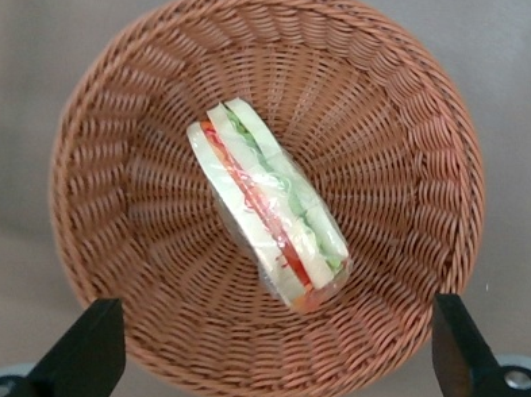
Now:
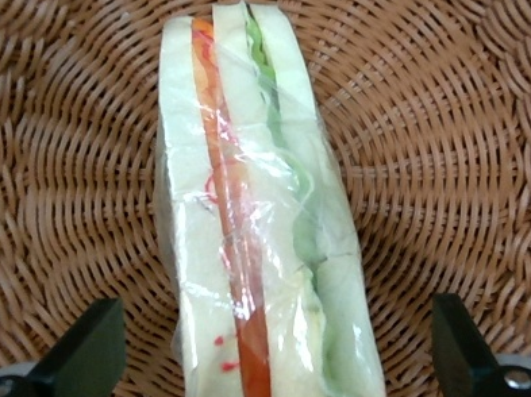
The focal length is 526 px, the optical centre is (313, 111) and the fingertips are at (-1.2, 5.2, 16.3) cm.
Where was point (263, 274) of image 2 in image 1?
[283, 227]
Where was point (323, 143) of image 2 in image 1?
[288, 161]
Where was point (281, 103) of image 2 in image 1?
[262, 150]
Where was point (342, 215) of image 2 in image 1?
[307, 190]
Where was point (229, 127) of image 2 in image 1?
[243, 172]
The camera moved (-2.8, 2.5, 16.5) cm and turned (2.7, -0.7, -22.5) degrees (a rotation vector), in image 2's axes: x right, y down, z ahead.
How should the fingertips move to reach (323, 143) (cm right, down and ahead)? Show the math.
Match in image 1: (288, 161)
Lens distortion: small
Corrected for the turn = (288, 161) rotated by (-2.7, 0.7, 22.5) degrees = (272, 173)
Parallax in x = 272 - 323 = -51 px
Pixels from centre = 272 - 313 = -41 px
Depth = (focal length * move right - pixels from centre * move ahead) / parallax = (526 * (-2.8) - (-41) * 16.5) / (-51) = (-1472.8 - (-676.5)) / (-51) = -796.3 / (-51) = 15.6 cm
Right of the camera = (x - centre x) * depth / focal length = (323 - 313) * 15.6 / 526 = 0.3 cm
Down from the camera = (y - centre y) * depth / focal length = (143 - 111) * 15.6 / 526 = 0.9 cm
Offset = (right, down, depth) - fingertips = (0.3, 0.9, 15.6) - (-1.2, 5.2, 16.3) = (1.5, -4.3, -0.7) cm
Would closing now pinch that exact spot? no
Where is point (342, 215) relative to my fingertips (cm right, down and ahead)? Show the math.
Match in image 1: (307, 190)
Lens distortion: small
Corrected for the turn = (307, 190) rotated by (-2.7, 0.7, 22.5) degrees = (278, 208)
Parallax in x = 278 - 342 = -64 px
Pixels from centre = 278 - 313 = -35 px
Depth = (focal length * move right - pixels from centre * move ahead) / parallax = (526 * (-2.8) - (-35) * 16.5) / (-64) = (-1472.8 - (-577.5)) / (-64) = -895.3 / (-64) = 14.0 cm
Right of the camera = (x - centre x) * depth / focal length = (342 - 313) * 14.0 / 526 = 0.8 cm
Down from the camera = (y - centre y) * depth / focal length = (215 - 111) * 14.0 / 526 = 2.8 cm
Offset = (right, down, depth) - fingertips = (0.8, 2.8, 14.0) - (-1.2, 5.2, 16.3) = (2.0, -2.4, -2.3) cm
Would closing now pinch that exact spot? no
